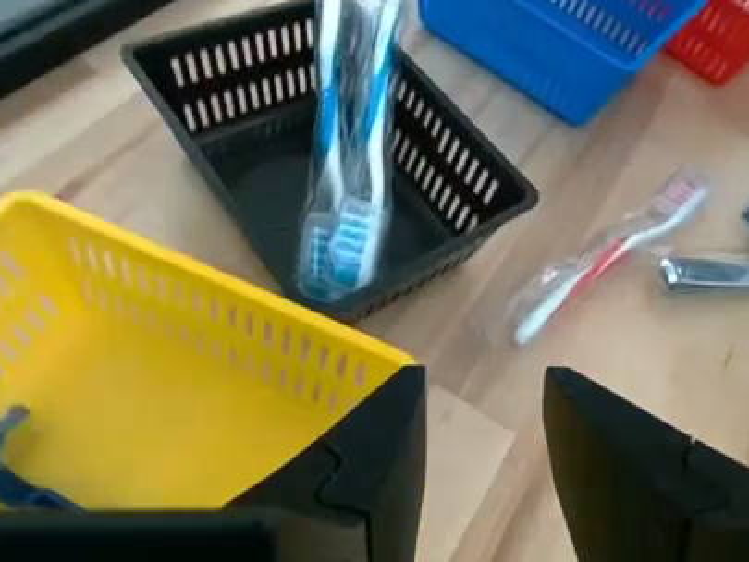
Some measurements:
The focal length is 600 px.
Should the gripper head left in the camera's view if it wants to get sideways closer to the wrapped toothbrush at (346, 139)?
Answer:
Yes.
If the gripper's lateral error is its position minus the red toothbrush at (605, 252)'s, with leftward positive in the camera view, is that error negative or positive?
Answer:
Positive.
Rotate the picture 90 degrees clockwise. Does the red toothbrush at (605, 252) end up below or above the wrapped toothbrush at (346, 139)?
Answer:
Below.
